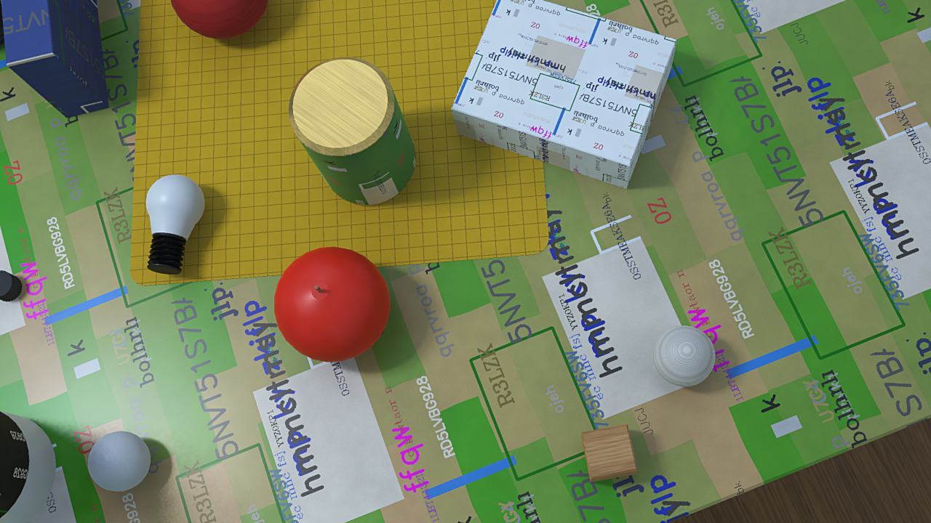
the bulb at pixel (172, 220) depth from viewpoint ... 0.784 metres
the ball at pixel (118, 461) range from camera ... 0.732 metres
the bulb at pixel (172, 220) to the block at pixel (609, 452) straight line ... 0.363 metres
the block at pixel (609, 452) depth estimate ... 0.709 metres
